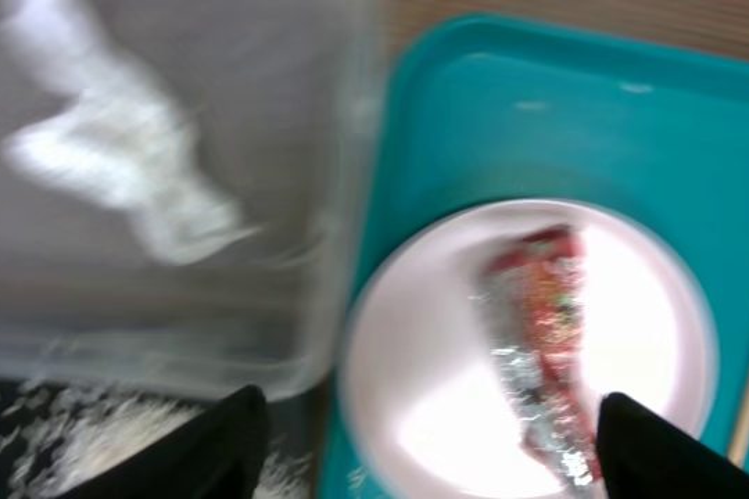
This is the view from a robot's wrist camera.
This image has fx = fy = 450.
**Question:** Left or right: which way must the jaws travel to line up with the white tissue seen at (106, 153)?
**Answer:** I'd say left.

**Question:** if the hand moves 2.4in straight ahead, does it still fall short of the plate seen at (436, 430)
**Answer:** yes

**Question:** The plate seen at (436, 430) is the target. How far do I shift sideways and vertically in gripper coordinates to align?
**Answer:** The gripper should go 0.1cm right and 12.7cm down.

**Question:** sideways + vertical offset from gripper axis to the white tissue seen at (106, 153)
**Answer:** Move 14.0cm left and 2.6cm up.

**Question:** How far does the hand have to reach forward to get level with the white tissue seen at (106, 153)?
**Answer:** Still 11.9cm.

